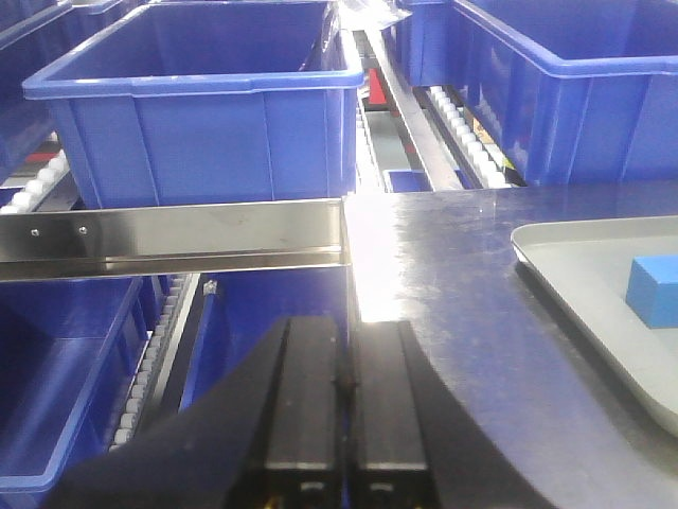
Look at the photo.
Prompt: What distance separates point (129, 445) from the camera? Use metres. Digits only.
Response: 0.073

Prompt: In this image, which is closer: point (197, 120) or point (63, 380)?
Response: point (197, 120)

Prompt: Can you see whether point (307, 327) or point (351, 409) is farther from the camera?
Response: point (307, 327)

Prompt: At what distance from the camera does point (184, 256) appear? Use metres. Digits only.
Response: 0.661

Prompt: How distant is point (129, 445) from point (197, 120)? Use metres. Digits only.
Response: 0.526

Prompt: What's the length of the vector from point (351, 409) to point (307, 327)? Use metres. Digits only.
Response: 0.030

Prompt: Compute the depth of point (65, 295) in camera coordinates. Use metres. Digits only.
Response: 1.262

